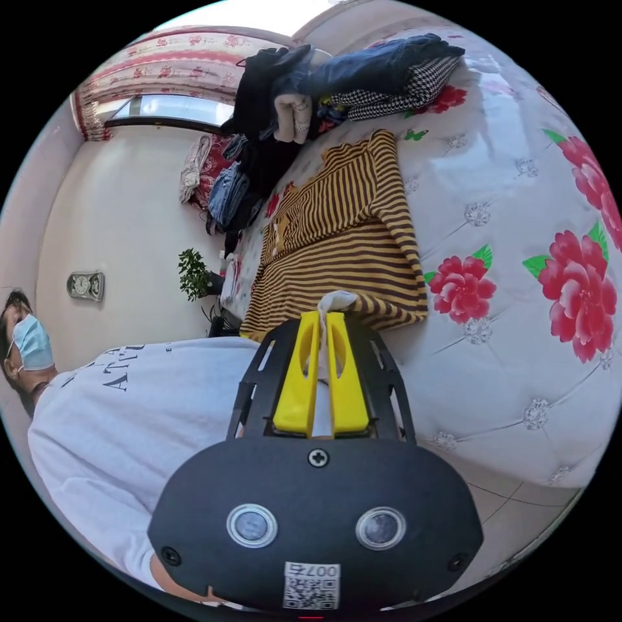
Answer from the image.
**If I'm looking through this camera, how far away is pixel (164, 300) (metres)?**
1.60 metres

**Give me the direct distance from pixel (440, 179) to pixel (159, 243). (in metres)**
2.31 metres

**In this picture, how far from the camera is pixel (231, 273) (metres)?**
1.29 metres

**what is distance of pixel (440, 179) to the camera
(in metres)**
0.20 metres

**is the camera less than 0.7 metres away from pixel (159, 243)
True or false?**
false

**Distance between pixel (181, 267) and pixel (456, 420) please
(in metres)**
1.96 metres

